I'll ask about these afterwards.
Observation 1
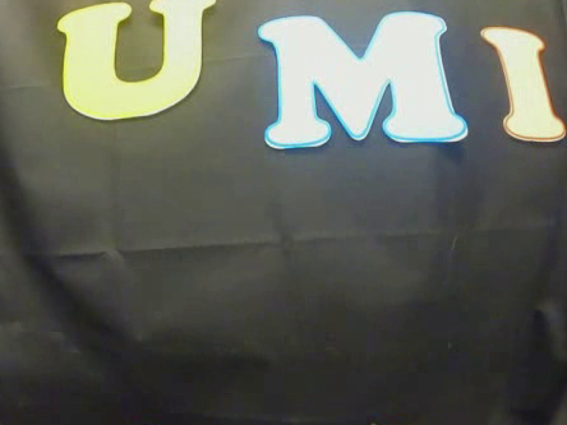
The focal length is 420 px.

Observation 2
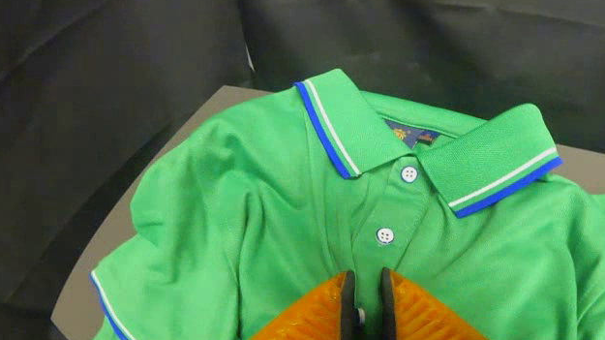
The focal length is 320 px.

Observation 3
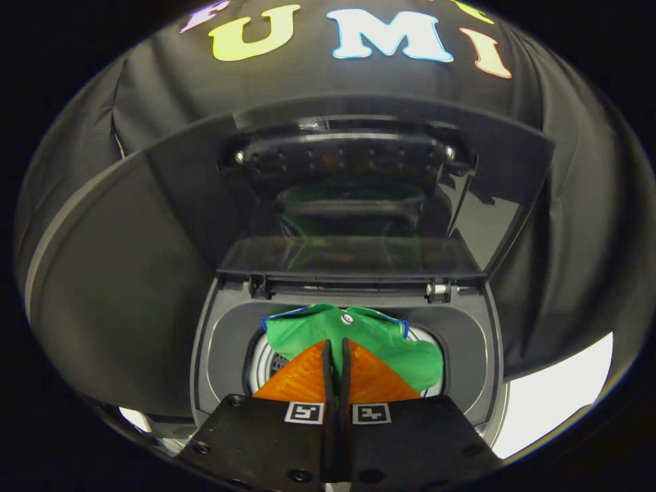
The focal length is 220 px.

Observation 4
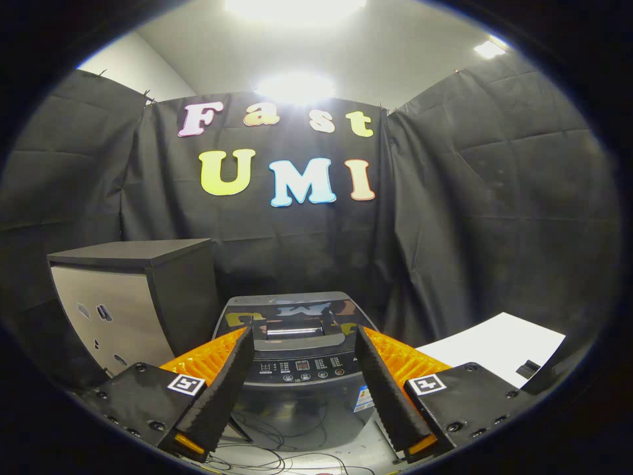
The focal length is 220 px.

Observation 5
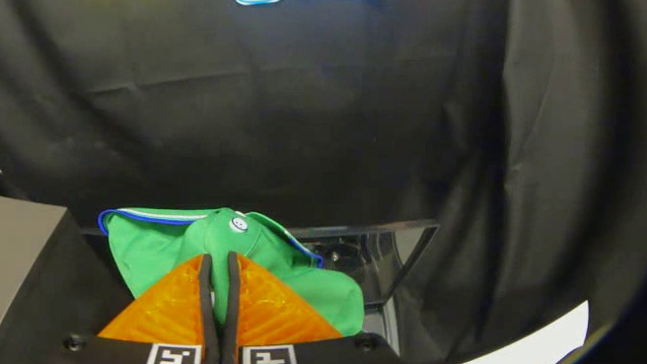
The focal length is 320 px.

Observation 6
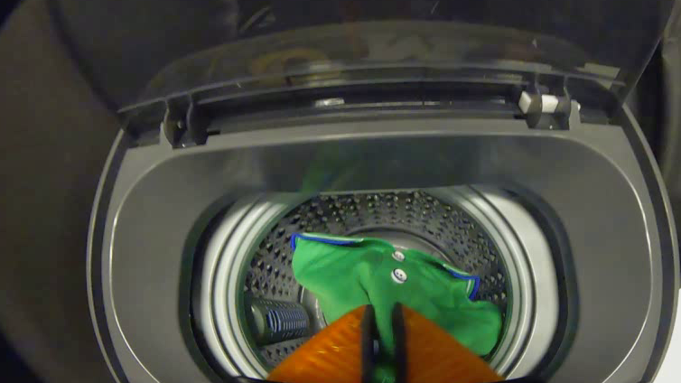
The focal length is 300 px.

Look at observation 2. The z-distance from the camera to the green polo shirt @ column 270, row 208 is 18.6 cm.
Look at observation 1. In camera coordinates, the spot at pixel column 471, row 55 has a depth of 71.4 cm.
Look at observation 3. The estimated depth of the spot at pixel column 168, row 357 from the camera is 20.2 cm.
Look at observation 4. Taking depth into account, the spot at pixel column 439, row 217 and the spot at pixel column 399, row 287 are 54.0 cm apart.
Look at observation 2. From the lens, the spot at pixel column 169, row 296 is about 15.6 cm away.
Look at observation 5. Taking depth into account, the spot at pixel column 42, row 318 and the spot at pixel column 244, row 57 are 69.5 cm apart.
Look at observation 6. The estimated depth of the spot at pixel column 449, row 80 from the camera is 14.1 cm.
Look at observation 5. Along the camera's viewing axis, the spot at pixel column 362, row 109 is 82.3 cm out.
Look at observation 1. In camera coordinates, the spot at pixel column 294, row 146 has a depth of 71.5 cm.
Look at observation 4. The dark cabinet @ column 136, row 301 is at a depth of 24.0 cm.
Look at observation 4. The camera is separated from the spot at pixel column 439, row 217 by 93.4 cm.
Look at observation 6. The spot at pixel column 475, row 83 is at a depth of 14.0 cm.
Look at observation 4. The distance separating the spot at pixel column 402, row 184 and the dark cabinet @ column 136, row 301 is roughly 128.0 cm.
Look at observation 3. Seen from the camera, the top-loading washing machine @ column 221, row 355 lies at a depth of 21.7 cm.
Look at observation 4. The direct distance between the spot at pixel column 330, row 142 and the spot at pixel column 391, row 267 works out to 95.1 cm.
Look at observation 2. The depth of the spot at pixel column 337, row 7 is 62.7 cm.
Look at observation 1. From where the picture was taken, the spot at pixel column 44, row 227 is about 70.3 cm away.
